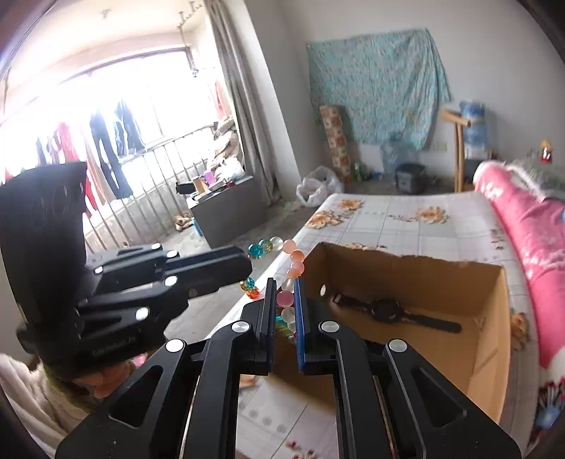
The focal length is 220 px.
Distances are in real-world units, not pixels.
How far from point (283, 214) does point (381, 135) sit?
120.5 cm

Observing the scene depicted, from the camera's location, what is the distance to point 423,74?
3.950 feet

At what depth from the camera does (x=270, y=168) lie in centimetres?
195.0

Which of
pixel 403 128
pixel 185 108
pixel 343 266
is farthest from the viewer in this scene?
pixel 185 108

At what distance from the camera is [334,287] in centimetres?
35.9

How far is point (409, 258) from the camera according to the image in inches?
10.14

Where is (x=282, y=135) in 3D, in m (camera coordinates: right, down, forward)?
(-0.053, -0.814, 1.701)

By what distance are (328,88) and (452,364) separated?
7.271 ft

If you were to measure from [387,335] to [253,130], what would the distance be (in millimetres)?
1885

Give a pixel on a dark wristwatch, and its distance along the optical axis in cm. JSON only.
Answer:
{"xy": [385, 310], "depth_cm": 30.1}

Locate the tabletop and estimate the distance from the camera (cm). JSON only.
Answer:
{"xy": [416, 226], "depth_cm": 48.2}

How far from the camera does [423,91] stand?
130.1 centimetres

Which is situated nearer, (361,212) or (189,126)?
(361,212)

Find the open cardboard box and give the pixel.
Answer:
(487, 353)

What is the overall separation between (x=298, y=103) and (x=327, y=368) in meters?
2.126

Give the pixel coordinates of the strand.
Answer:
(295, 261)

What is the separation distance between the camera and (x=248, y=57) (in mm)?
1364

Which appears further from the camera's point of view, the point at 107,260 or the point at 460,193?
the point at 460,193

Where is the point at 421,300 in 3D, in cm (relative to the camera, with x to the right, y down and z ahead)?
(20.3, 10.4, 27.6)

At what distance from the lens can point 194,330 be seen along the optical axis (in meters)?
1.011

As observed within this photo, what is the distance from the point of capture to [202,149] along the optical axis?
2427mm
